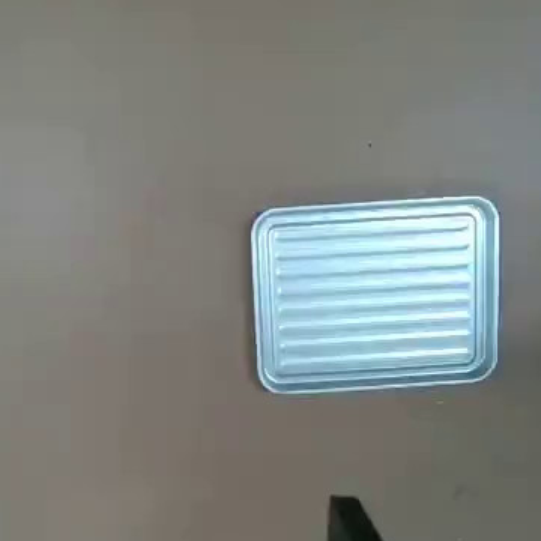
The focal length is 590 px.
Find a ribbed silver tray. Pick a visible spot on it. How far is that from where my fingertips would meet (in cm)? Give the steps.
Where the fingertips would meet: at (162, 505), depth ≈ 15.6 cm
Ribbed silver tray: at (376, 293), depth ≈ 62.2 cm
Forward = object depth − fingertip depth = 62.2 − 15.6 = 46.6 cm
Right of the fingertips ≈ 20.4 cm
Down from the fingertips ≈ -7.5 cm
Distance = √(forward² + right² + down²) = √(46.6² + 20.4² + (-7.5)²) = 51.4 cm
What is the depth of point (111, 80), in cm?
59.5
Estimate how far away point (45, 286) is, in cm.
62.7
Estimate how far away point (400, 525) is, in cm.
66.3
